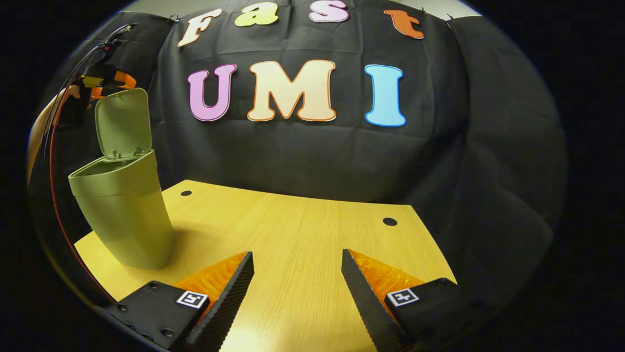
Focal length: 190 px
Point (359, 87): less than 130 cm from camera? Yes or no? yes
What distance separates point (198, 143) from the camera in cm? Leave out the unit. 68.7
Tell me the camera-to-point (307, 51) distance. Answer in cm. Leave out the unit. 54.3
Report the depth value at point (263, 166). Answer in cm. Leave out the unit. 67.8
